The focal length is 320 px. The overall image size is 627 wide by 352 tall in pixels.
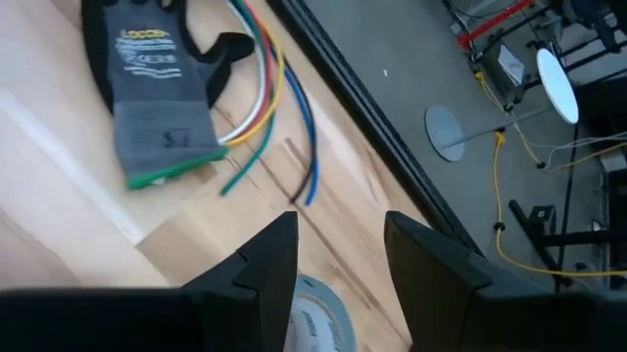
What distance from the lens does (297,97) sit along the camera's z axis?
360 mm

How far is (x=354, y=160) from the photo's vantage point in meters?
0.388

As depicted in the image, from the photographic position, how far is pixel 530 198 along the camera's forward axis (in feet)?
8.978

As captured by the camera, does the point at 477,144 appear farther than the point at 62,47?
Yes

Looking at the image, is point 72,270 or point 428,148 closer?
point 72,270

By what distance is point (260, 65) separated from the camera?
1.111ft

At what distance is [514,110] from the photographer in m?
2.974

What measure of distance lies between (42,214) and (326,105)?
0.942 feet

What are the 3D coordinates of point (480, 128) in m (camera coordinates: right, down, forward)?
(1.339, -0.361, 2.496)

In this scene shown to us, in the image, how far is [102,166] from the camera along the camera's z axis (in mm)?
237

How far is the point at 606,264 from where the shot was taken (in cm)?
299.3

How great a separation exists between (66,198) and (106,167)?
33 millimetres

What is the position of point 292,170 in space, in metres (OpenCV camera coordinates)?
(-0.020, -0.004, 0.333)

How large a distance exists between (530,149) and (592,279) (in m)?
1.232

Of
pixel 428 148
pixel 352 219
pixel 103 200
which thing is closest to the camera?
pixel 103 200

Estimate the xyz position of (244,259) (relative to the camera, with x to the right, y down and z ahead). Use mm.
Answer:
(-15, 19, 69)

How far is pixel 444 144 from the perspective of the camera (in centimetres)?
208.6

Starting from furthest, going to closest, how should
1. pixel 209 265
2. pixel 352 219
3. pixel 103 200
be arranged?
pixel 352 219, pixel 209 265, pixel 103 200

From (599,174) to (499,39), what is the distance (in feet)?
8.958

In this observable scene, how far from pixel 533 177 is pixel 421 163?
1680 mm

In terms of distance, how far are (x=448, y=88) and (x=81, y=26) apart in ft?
8.156

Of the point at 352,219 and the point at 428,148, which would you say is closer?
the point at 352,219

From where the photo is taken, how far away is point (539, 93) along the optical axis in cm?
338.2
